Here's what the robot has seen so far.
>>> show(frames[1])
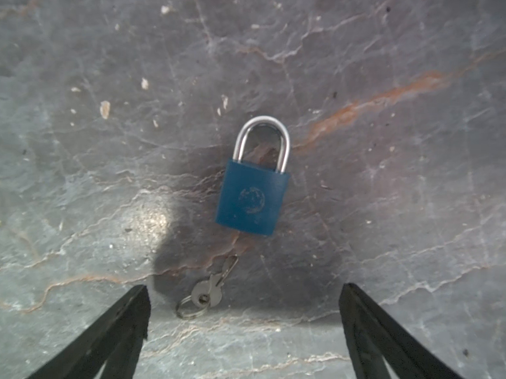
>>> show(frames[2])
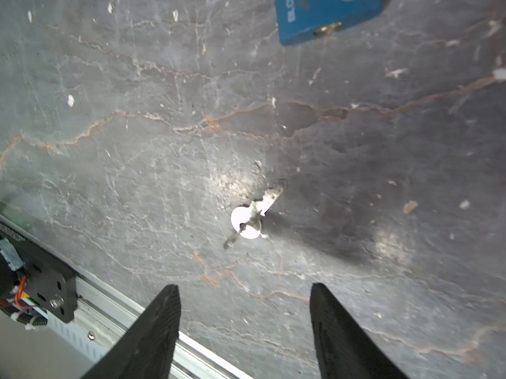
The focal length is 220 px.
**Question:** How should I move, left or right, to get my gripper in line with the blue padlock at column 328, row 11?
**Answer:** The blue padlock at column 328, row 11? right.

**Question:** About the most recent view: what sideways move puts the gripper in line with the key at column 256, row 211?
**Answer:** Should be 0.3 inches to the right.

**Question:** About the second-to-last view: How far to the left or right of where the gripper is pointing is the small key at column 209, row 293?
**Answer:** 0.6 inches to the left or so.

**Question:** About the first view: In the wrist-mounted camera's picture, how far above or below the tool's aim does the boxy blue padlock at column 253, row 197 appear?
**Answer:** Should be 1.7 inches up.

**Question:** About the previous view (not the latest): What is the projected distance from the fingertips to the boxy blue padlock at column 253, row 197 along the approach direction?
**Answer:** About 0.4 inches.

